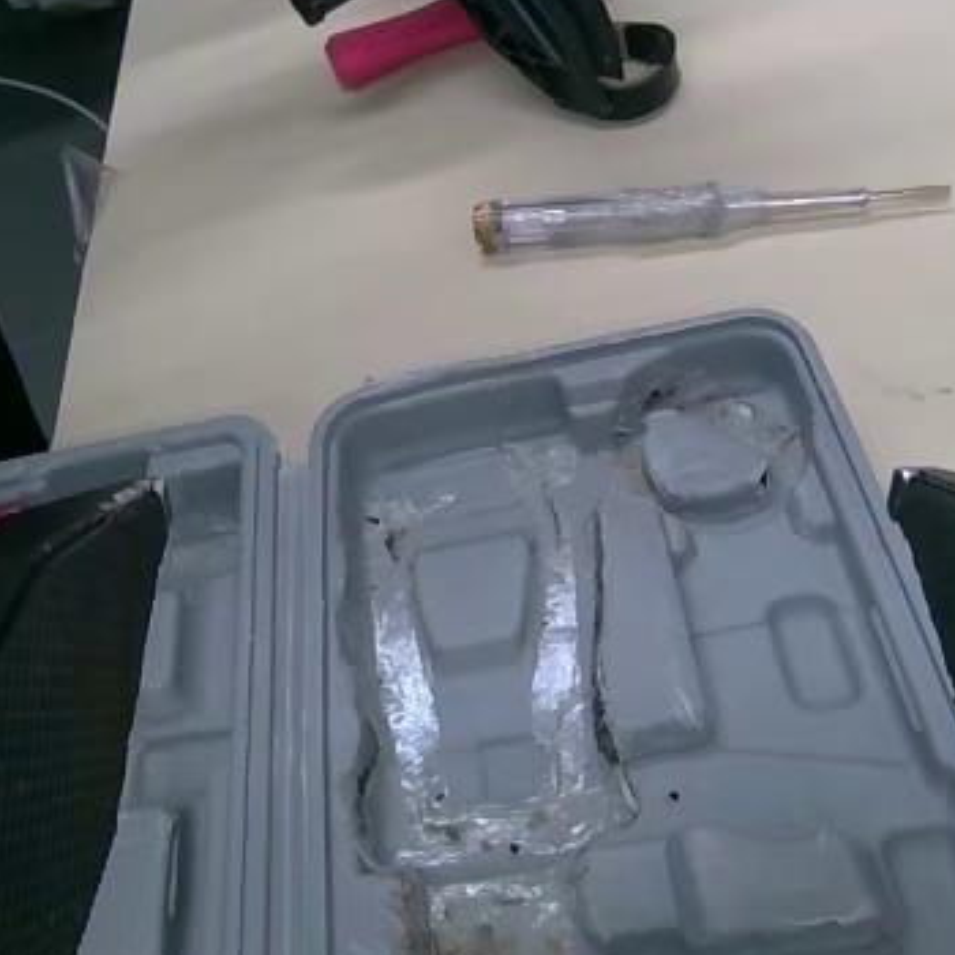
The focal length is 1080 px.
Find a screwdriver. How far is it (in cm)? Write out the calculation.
Location: (710, 211)
Edges: (476, 229), (949, 192)
Size in pixels = √((949 − 476)² + (229 − 192)²) = 474 px
Real size ≈ 13.0 cm
Depth = focal length × real size ÷ size in pixels = 1080 × 13.0 ÷ 474 = 29.6 cm
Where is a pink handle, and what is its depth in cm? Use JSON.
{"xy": [372, 50], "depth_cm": 38.0}
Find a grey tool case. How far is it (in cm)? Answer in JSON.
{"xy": [547, 732], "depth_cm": 21.0}
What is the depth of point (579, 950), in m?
0.18
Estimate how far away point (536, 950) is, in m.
0.18
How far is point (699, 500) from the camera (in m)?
0.23
